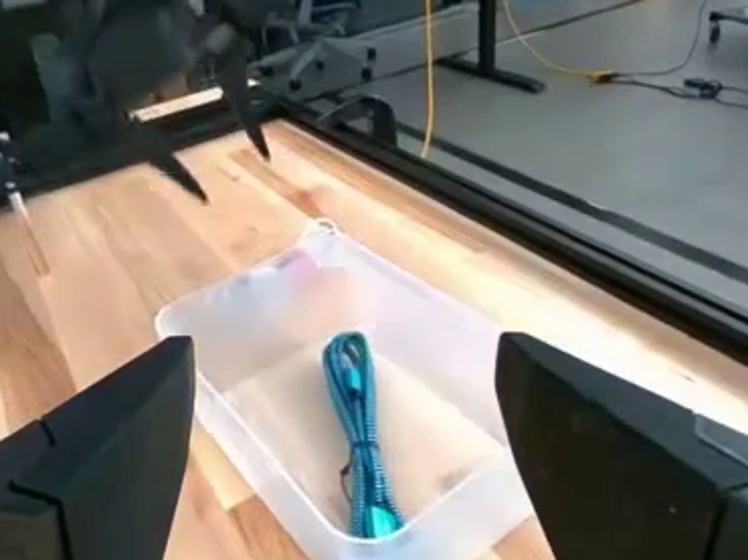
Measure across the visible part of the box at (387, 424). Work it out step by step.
Actual size ≈ 18.8 cm
Edge pixels: (260, 265), (488, 549)
Size in pixels = sqrt((488 - 260)^2 + (549 - 265)^2) = 364 px
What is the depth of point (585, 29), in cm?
381.7
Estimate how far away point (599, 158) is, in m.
2.416
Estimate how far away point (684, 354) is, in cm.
37.1
